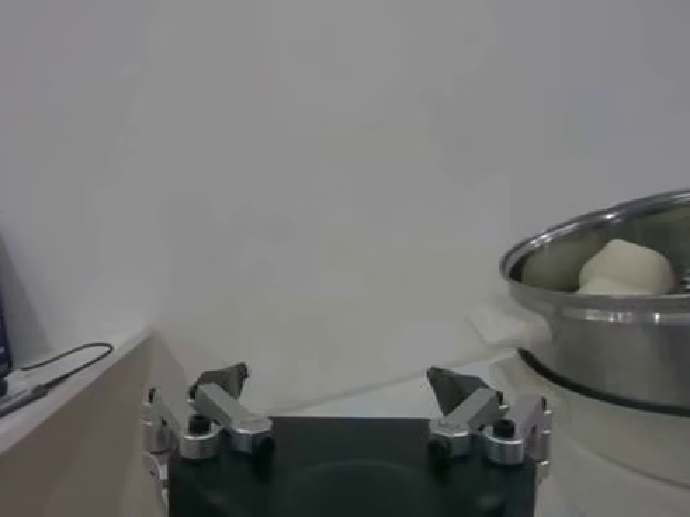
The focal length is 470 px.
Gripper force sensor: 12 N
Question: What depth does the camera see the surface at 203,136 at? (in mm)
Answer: From where the picture was taken, the surface at 203,136 is about 712 millimetres away.

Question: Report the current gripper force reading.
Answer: 12 N

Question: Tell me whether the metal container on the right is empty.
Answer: No, there is a pale, rounded item inside it.

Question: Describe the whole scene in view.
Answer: A dark gripper with two silver-and-black fingers reaches in from the bottom, facing a plain pale wall. On the right is a round metal pot or steamer with a pale, rounded item inside, sitting on a white base. On the left, a black cable and part of a dark device rest on a white ledge.

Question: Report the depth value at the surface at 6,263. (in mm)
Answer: The surface at 6,263 appears at a camera distance of 753 millimetres.

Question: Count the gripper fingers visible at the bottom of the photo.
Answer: There are two gripper fingers.

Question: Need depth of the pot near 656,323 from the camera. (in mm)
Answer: The camera sees the pot near 656,323 at a depth of 268 millimetres.

